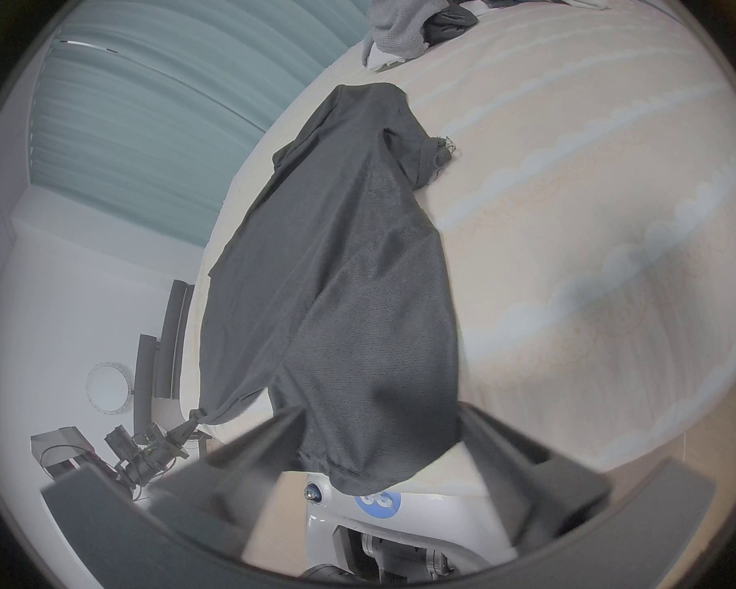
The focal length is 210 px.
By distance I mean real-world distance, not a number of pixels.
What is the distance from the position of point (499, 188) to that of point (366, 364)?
5.15 inches

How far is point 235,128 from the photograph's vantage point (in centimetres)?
111.1

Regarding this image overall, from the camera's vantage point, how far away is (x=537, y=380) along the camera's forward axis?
0.071 meters

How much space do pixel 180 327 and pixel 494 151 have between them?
8.303 ft

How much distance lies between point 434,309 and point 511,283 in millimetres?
41

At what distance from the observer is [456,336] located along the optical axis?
97 millimetres

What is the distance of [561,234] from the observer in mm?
77

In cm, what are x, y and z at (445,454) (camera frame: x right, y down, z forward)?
(3.9, 8.1, 8.7)

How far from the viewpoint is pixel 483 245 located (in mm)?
103

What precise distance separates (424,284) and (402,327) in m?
0.026

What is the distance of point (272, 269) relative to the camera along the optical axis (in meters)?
0.241

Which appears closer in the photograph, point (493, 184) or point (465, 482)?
point (465, 482)

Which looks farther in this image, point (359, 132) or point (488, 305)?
point (359, 132)

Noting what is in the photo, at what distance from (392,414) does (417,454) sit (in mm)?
25

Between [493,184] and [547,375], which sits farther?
[493,184]

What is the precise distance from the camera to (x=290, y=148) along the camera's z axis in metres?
0.301

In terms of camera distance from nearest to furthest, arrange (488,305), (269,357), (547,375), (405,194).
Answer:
(547,375) → (488,305) → (405,194) → (269,357)

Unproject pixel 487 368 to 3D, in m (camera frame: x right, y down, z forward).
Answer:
(0.056, 0.034, 0.086)

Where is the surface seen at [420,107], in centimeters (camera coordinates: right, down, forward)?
(5.2, -19.1, 16.8)

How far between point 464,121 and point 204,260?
107.7 centimetres

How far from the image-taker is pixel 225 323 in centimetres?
32.1

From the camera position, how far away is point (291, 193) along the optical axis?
10.82 inches

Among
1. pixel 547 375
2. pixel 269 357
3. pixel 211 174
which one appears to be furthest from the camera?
pixel 211 174
